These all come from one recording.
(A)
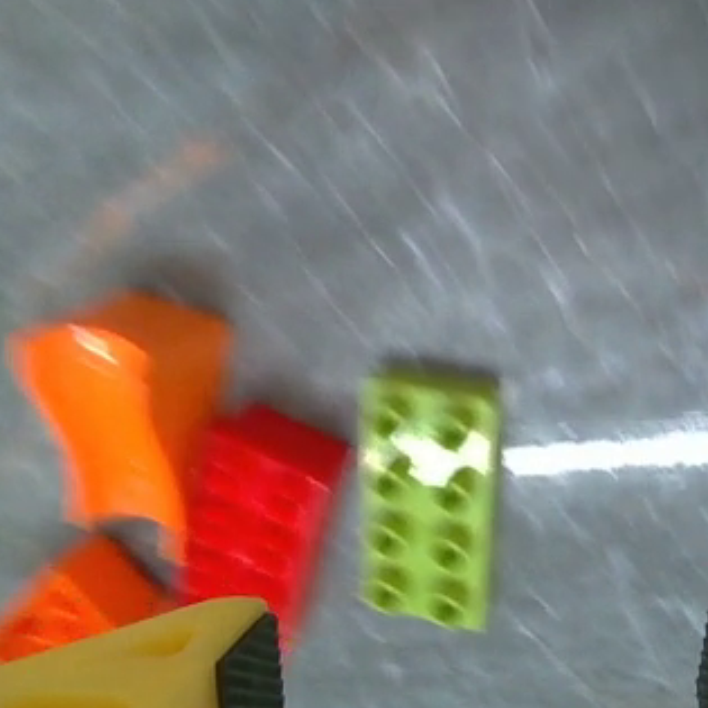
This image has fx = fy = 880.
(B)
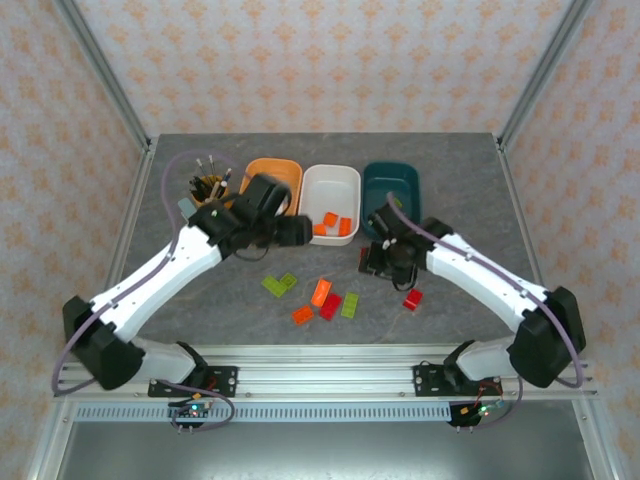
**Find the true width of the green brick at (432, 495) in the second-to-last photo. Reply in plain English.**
The green brick at (432, 495) in the second-to-last photo has a width of 3.3 centimeters.

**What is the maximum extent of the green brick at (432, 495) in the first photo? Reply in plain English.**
The maximum extent of the green brick at (432, 495) in the first photo is roughly 6.5 centimeters.

